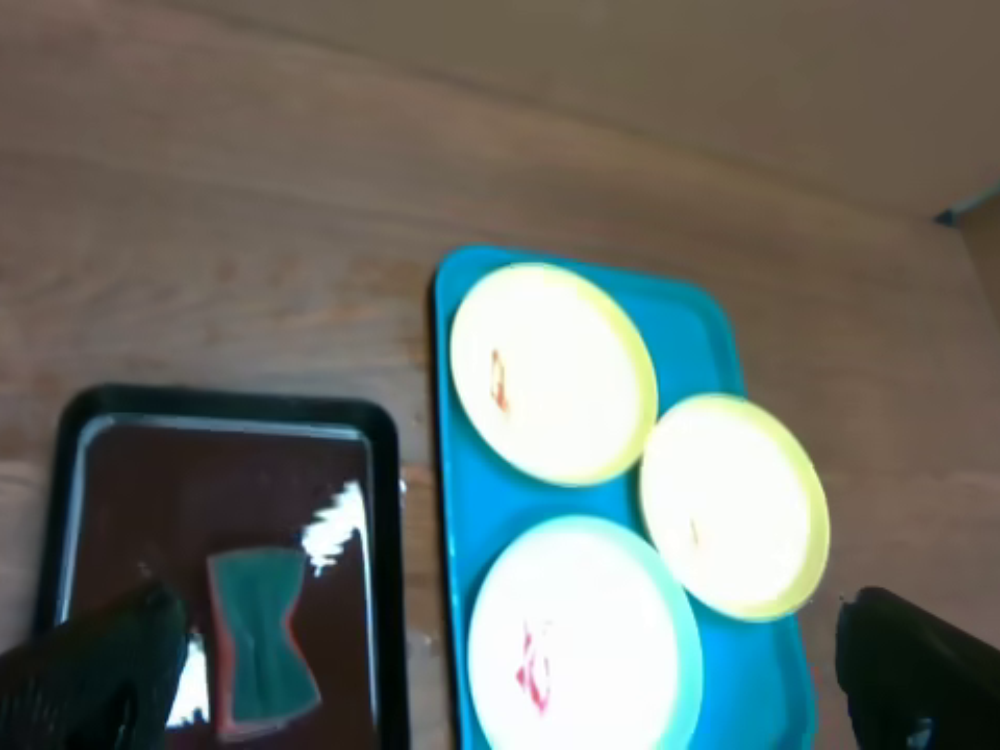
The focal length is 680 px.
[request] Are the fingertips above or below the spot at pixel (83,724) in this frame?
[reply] above
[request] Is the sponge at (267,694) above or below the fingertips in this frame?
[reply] below
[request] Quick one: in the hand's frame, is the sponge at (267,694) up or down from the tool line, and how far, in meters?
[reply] down by 0.25 m
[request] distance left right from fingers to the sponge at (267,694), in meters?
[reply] left by 0.14 m
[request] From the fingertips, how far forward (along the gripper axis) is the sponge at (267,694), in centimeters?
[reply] about 19 cm
